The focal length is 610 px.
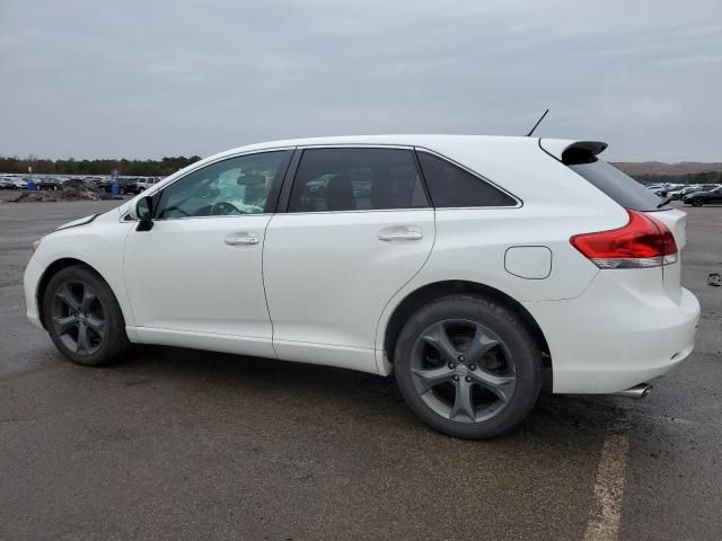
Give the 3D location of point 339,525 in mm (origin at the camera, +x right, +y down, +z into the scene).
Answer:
(-93, 1075, 2578)

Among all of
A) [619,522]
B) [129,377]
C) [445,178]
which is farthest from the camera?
[129,377]

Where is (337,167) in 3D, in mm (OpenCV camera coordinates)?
(-143, -640, 3799)

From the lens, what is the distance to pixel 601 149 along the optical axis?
3680mm

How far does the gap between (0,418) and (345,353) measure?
6.93 ft

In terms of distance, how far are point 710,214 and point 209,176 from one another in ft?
111

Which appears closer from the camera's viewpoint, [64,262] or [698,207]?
[64,262]

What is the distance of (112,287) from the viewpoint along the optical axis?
4.40m

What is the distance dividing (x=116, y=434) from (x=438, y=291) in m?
1.98

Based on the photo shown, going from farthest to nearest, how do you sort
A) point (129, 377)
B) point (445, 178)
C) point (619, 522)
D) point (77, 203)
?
point (77, 203) > point (129, 377) > point (445, 178) > point (619, 522)

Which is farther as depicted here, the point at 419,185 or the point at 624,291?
the point at 419,185

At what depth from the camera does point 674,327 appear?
3.05 metres

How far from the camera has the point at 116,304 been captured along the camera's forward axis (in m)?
4.44

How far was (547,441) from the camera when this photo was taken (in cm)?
339

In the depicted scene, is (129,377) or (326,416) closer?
(326,416)

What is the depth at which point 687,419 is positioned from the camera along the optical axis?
3699 millimetres

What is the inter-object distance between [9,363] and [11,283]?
4252 millimetres

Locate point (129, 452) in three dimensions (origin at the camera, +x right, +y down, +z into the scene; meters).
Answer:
(-1.22, 0.96, 3.23)

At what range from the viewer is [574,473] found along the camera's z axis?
303cm

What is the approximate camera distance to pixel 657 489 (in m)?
2.87

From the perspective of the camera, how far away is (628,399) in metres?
4.05

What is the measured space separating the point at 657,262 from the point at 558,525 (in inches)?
53.8

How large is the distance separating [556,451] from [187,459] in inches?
76.4
